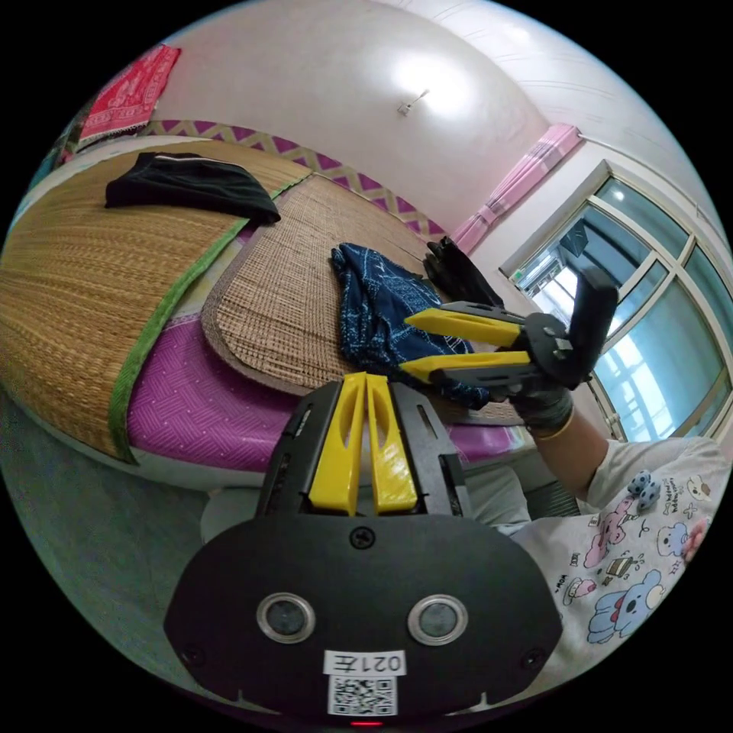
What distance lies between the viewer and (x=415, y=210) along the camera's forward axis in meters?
1.986

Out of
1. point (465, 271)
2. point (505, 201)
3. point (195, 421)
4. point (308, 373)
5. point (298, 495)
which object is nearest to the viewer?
point (298, 495)

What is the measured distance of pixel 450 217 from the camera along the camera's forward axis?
203.2cm

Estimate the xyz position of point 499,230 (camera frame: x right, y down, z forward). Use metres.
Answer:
(1.392, -1.509, 1.729)

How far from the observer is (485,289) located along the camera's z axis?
0.741 m

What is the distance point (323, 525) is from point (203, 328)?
0.747 feet

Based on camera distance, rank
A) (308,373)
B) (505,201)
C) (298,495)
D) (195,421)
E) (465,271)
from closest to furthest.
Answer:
(298,495), (195,421), (308,373), (465,271), (505,201)

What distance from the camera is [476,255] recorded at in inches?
76.87

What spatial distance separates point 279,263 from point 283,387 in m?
0.257

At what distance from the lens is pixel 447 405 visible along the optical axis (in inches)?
14.80

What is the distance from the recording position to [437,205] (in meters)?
1.927

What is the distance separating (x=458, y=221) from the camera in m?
2.057

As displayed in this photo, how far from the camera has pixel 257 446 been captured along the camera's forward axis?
0.177 metres

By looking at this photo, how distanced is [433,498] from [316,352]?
23.9cm

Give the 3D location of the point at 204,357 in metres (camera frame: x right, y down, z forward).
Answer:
(-0.176, -0.017, 0.189)

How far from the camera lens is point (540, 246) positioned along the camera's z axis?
58.60 inches

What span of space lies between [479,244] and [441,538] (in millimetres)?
2681

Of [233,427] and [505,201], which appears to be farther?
[505,201]

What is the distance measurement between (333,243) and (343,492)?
1.979 feet

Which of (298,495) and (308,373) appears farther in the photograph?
(308,373)

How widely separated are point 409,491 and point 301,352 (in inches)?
8.82

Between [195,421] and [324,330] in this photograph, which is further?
[324,330]

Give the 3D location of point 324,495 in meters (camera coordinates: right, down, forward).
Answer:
(-0.014, 0.039, 0.062)
